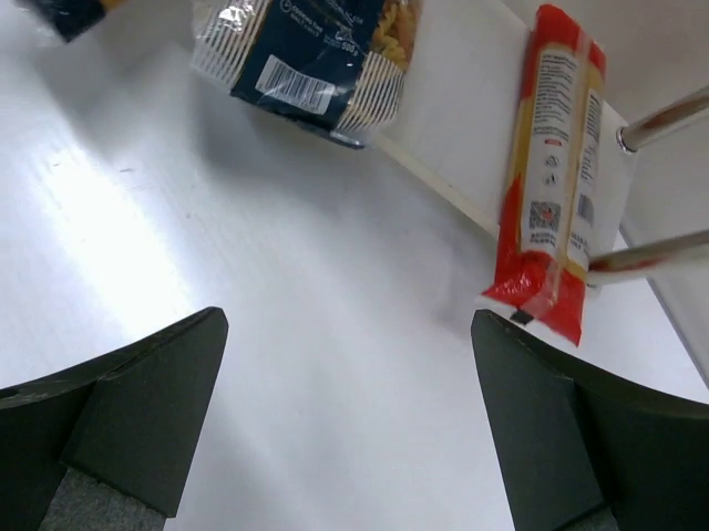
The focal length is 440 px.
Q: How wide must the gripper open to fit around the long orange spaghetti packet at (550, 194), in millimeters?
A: 70 mm, roughly.
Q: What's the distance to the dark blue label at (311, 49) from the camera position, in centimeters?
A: The depth is 23.9 cm.
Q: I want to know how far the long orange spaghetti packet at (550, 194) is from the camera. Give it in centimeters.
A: Around 31.9 cm.
